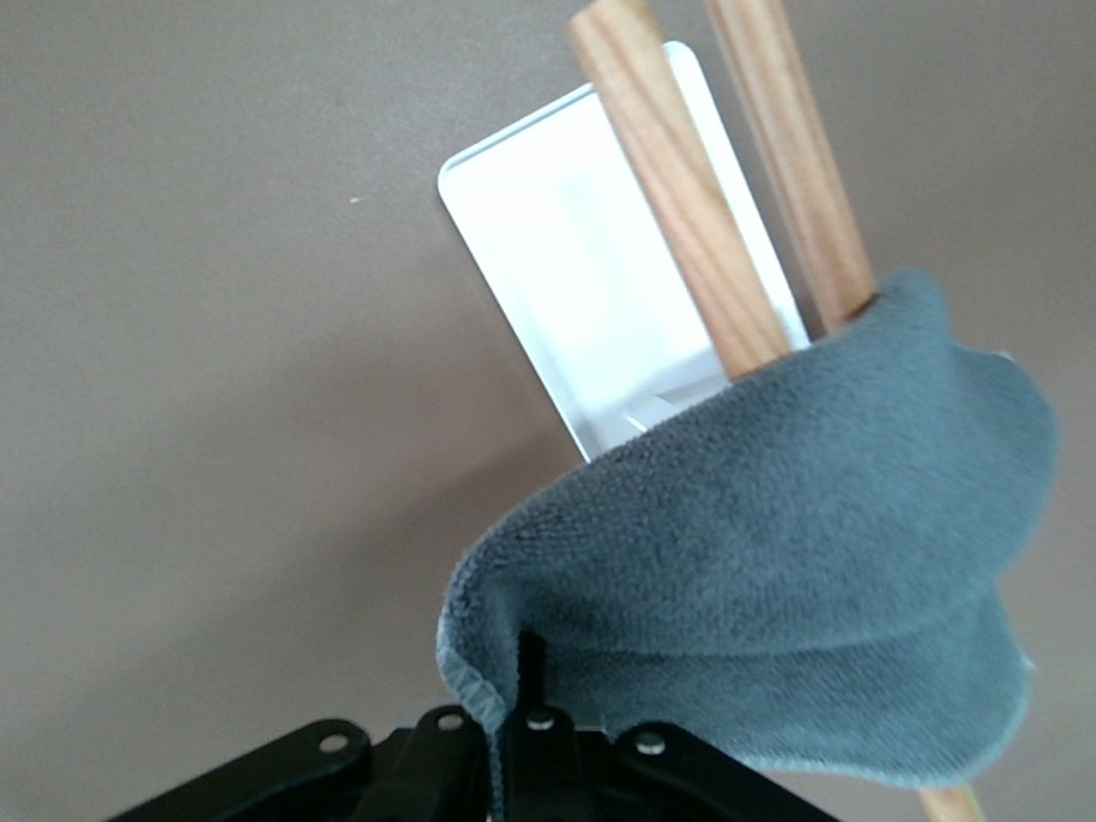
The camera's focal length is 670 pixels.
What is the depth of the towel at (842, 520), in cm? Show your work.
Actual span ≈ 10.8 cm
Edges: (544, 488), (1028, 541)
Span in the image = sqrt((1028 - 544)^2 + (541 - 488)^2) = 487 px
Distance from the camera = focal length * actual span / span in the image = 670 * 10.8 / 487 = 14.9 cm
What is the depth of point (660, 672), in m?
0.141
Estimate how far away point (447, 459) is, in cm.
26.3
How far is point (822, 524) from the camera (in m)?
0.137
